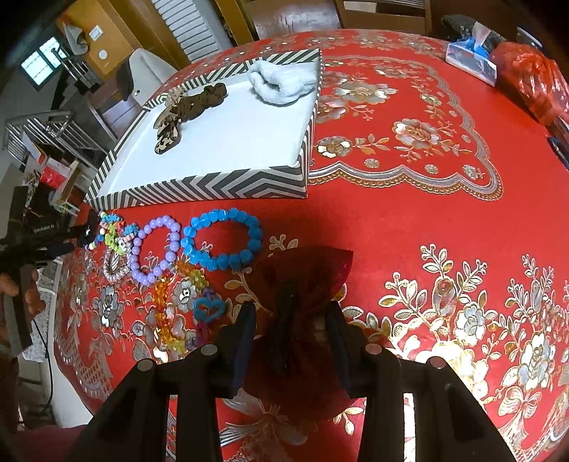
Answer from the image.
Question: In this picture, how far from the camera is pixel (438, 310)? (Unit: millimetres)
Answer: 110 mm

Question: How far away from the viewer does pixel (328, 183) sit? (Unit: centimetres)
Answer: 15.8 cm

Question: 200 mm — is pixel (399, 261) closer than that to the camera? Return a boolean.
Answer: true

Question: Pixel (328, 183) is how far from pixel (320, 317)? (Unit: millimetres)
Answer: 97 mm

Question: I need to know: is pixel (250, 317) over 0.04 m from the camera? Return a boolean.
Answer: true

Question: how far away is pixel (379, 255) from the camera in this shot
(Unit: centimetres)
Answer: 13.1 cm

